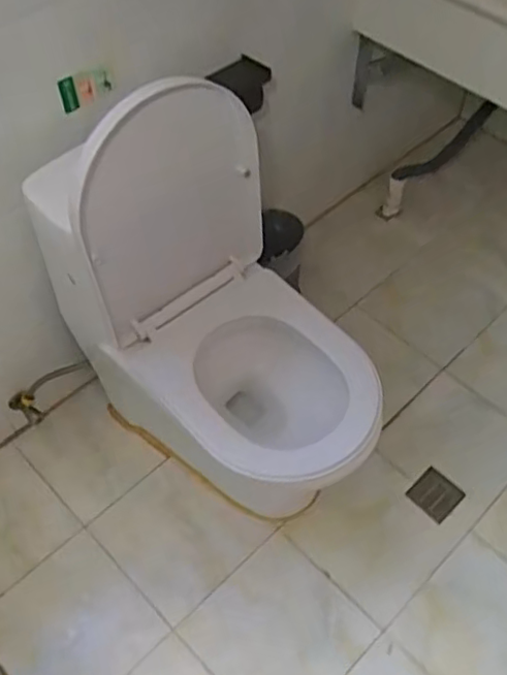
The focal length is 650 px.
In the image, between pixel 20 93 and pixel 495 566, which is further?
pixel 495 566

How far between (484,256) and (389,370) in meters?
0.58

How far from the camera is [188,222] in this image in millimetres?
1258

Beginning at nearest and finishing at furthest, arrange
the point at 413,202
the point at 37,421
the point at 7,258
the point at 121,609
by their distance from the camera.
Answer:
the point at 7,258 → the point at 121,609 → the point at 37,421 → the point at 413,202

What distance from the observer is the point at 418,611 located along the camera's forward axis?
4.480ft

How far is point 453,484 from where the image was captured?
5.159ft

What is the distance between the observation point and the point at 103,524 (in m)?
1.51

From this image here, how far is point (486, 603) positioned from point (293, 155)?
4.067ft

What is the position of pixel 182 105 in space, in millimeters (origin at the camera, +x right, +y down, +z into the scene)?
(-110, -358, 1023)

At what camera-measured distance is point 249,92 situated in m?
1.39

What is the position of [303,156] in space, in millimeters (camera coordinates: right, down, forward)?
(140, -510, 1849)

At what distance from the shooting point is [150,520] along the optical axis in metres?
1.50

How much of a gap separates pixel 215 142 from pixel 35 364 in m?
0.69

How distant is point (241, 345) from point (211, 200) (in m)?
0.31

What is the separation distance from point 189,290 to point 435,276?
0.99 meters

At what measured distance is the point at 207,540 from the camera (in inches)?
57.51

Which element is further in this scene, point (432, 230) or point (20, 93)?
point (432, 230)

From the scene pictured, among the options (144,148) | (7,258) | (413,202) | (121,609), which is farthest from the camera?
(413,202)

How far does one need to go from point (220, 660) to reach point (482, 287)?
1305 mm

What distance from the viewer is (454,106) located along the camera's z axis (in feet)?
7.47

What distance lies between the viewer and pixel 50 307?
138.5cm

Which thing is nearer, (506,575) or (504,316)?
(506,575)

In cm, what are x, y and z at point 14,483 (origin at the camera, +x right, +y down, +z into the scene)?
(-59.3, 36.4, 162.4)
